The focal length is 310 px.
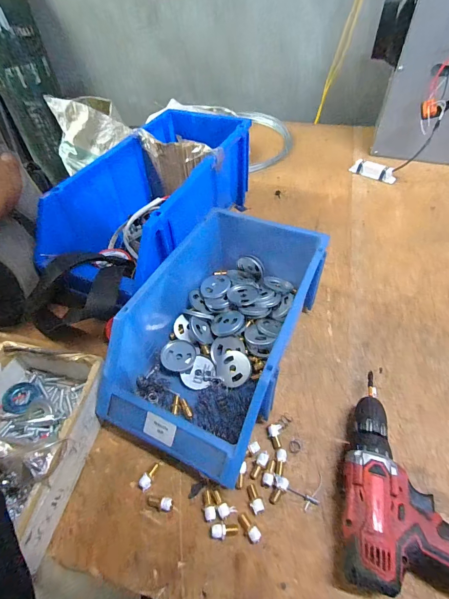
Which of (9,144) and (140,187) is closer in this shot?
(140,187)

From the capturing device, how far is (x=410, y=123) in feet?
2.785

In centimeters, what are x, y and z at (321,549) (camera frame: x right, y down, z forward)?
(10.1, 25.9, 32.1)

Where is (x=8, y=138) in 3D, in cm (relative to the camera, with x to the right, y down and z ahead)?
(-98.1, -73.1, 140.2)

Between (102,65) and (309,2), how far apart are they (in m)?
0.787

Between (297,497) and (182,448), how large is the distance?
14.1cm

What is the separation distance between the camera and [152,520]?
0.342 metres

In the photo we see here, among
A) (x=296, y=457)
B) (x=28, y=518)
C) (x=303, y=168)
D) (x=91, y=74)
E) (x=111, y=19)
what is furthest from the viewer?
(x=91, y=74)

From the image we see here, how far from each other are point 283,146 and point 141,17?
693 millimetres

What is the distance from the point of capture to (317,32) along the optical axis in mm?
937

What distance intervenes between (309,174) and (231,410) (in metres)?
0.677

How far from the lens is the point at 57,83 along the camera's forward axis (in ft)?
4.144

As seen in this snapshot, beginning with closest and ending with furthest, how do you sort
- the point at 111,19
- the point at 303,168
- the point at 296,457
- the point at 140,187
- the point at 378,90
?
1. the point at 296,457
2. the point at 140,187
3. the point at 303,168
4. the point at 378,90
5. the point at 111,19

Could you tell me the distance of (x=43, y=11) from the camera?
112.6 centimetres

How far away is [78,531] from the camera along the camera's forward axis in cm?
33.7

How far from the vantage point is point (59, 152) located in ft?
4.397

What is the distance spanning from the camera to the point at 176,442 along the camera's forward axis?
0.355 metres

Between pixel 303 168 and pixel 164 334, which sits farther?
pixel 303 168

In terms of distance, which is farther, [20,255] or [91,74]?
[91,74]

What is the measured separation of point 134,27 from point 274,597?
1524 mm

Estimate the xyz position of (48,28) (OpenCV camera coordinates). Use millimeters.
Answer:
(-660, -1012, 1157)

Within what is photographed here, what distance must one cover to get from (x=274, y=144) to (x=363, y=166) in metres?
0.290

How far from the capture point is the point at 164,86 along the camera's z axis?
1186 millimetres
